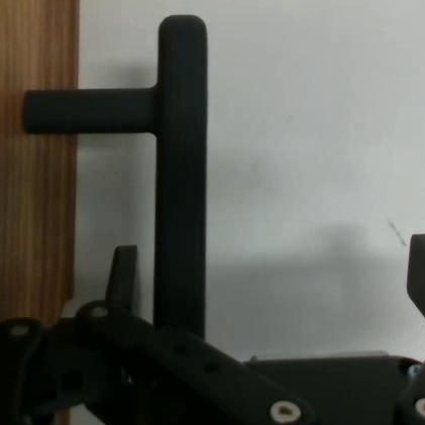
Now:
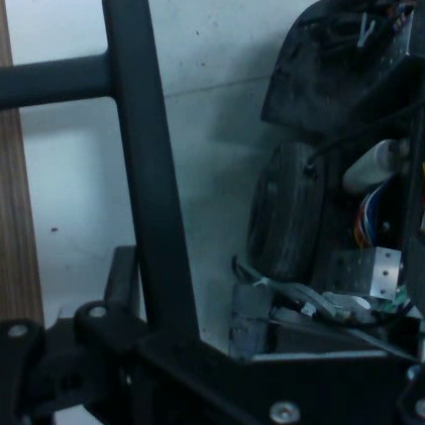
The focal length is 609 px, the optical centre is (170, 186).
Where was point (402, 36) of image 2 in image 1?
out of view
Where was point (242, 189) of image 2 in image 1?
out of view
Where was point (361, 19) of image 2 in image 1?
out of view
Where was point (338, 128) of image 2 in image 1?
out of view
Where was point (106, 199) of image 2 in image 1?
out of view
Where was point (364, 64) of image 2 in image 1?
out of view
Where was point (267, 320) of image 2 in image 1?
out of view
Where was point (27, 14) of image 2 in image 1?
out of view
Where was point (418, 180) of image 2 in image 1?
out of view
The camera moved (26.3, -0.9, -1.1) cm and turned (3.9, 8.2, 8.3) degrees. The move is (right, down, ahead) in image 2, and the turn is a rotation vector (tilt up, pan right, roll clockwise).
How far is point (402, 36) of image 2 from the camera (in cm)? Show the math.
Same point in image 1: out of view, so can't triangulate
Depth by eye ≈ 52.2 cm
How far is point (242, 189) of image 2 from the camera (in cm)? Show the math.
Same point in image 1: out of view, so can't triangulate
Depth by eye ≈ 75.5 cm
